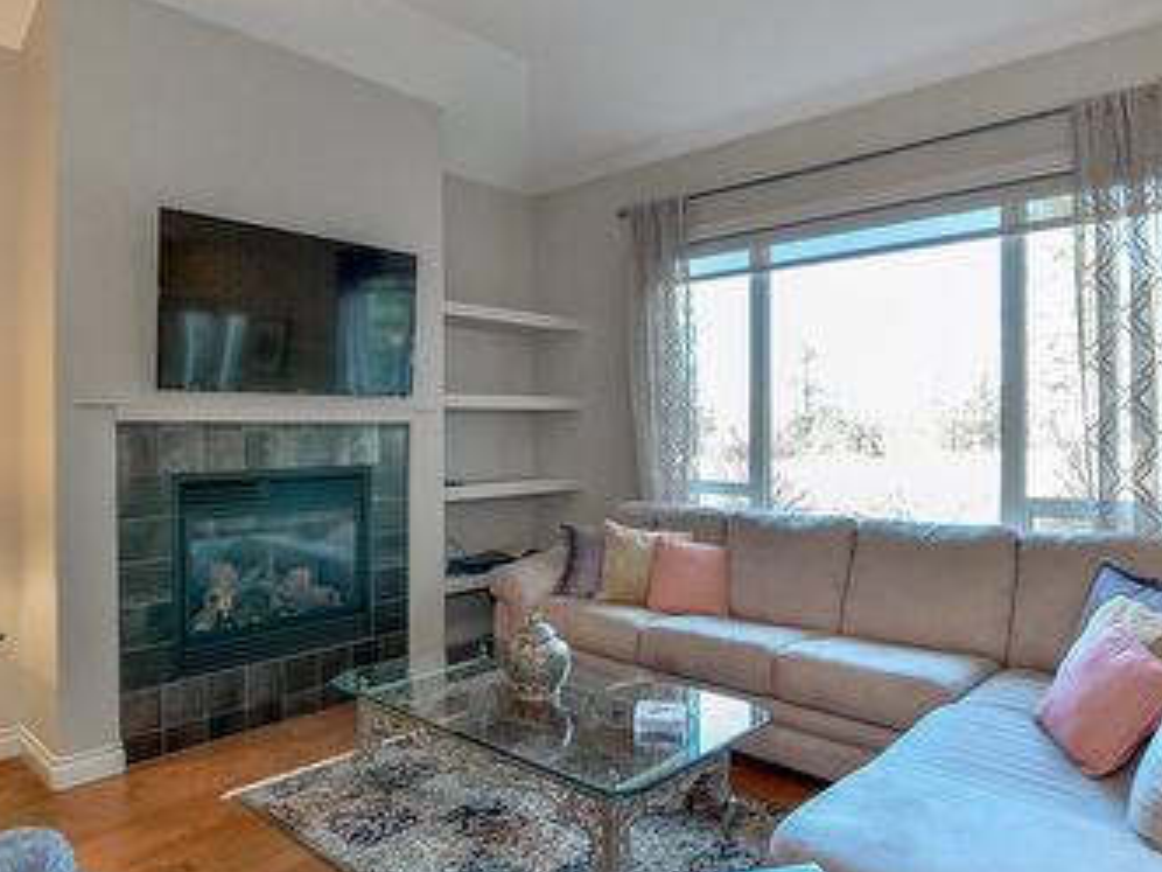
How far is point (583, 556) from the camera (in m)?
3.909
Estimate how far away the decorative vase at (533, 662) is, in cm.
271.7
